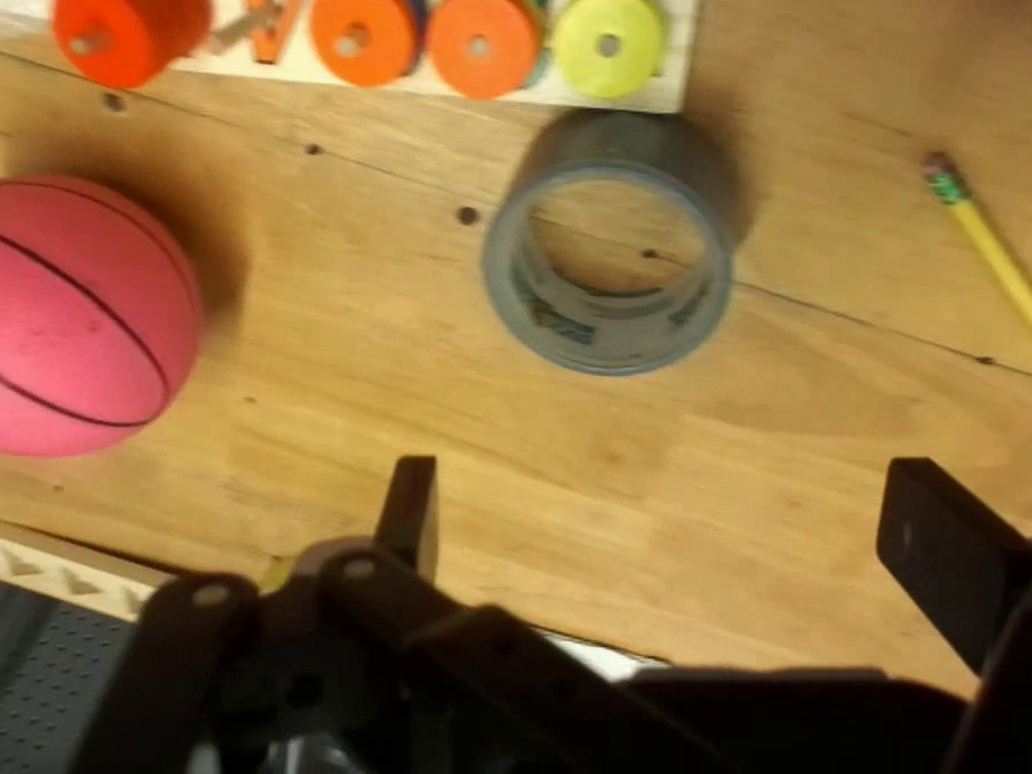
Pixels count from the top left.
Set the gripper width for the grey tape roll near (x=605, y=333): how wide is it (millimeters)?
Just about 83 mm.
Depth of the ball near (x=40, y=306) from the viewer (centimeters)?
Roughly 31.0 cm.
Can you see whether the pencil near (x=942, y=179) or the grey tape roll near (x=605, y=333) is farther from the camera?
That would be the grey tape roll.
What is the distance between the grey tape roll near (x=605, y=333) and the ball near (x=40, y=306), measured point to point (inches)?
Approximately 8.5 in.
